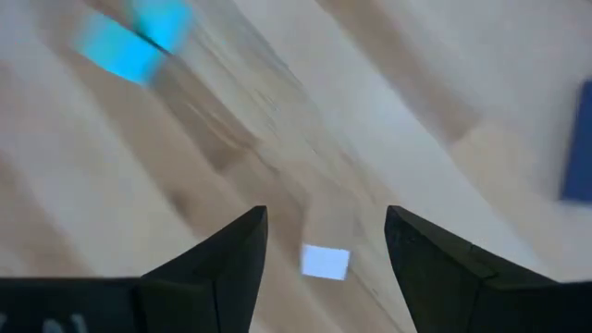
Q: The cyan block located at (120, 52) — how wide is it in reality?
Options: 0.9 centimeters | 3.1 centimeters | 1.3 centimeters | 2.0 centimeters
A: 3.1 centimeters
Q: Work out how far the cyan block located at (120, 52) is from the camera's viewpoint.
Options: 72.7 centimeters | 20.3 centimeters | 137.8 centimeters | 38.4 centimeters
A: 20.3 centimeters
